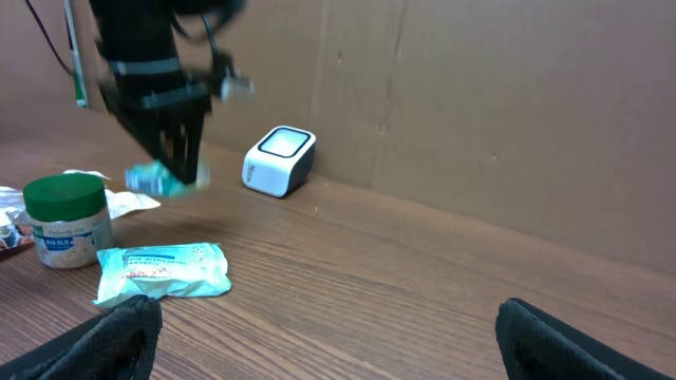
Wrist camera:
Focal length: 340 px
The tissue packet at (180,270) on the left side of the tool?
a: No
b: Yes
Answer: b
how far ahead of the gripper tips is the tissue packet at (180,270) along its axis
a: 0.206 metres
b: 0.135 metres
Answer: a
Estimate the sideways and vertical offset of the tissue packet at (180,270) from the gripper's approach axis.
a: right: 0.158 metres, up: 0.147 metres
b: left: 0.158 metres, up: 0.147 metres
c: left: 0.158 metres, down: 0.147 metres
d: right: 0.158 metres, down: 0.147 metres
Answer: c
